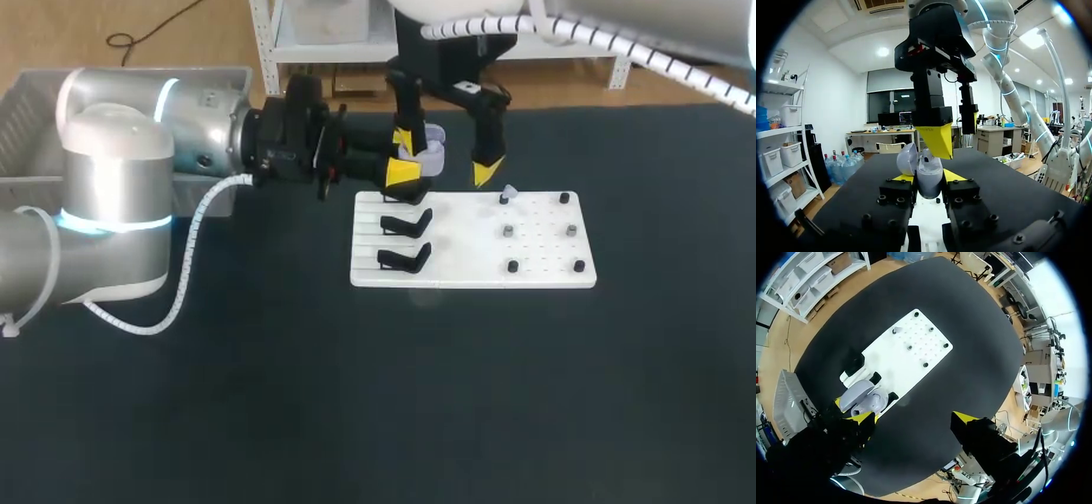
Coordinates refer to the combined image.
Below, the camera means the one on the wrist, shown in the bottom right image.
Operator: Seen from the camera, which is farther off, the point at (949, 394) or the case at (863, 399)?
Robot: the point at (949, 394)
Operator: Give me the depth of the point at (970, 296).
Robot: 31.8 centimeters
Operator: what's the real distance the point at (895, 355) to the case at (863, 399)
Robot: 18.6 centimeters
Operator: Work out how far the point at (928, 289) is from the camera's viewpoint.
Robot: 29.2 centimeters
Operator: In this image, is the point at (906, 282) over 70 centimeters away from the camera? Write 1 for yes and 0 for no.
Robot: 0
Operator: does the point at (895, 355) sit further than 10 centimeters away from the lens
Write 1 for yes and 0 for no.
Robot: 1
